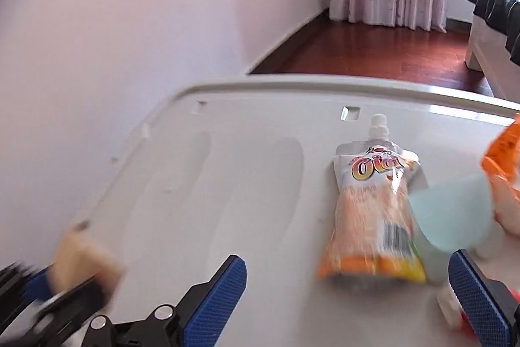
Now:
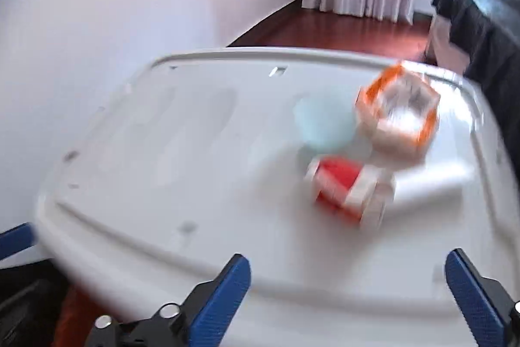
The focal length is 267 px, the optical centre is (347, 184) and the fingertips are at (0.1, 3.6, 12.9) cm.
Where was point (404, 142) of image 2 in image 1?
out of view
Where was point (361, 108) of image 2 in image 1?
[497, 188]
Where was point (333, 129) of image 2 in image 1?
[467, 222]
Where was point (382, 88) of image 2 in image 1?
[513, 157]
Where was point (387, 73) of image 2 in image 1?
[511, 132]
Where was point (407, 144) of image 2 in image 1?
out of view
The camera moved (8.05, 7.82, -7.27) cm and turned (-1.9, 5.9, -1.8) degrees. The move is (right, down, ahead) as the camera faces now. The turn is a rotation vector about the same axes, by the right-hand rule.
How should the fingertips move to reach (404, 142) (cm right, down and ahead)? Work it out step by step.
In image 1: out of view, so can't triangulate
Depth by eye ≈ 25.7 cm
Right of the camera = (x - centre x) · depth / focal length = (404 - 347) · 25.7 / 267 = 5.5 cm
Down from the camera = (y - centre y) · depth / focal length = (142 - 184) · 25.7 / 267 = -4.0 cm
From the fingertips = (right, down, depth) - fingertips = (5.5, -4.0, 25.7) - (0.1, 3.6, 12.9) = (5.4, -7.6, 12.8) cm
Between the fingers? no
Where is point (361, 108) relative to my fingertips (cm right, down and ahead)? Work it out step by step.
In image 1: (497, 188)
Lens distortion: too large to triangulate
Depth by eye ≈ 25.4 cm
Right of the camera ≈ 1.4 cm
Down from the camera ≈ -7.4 cm
From the fingertips = (right, down, depth) - fingertips = (1.4, -7.4, 25.4) - (0.1, 3.6, 12.9) = (1.3, -11.0, 12.5) cm
Between the fingers? no
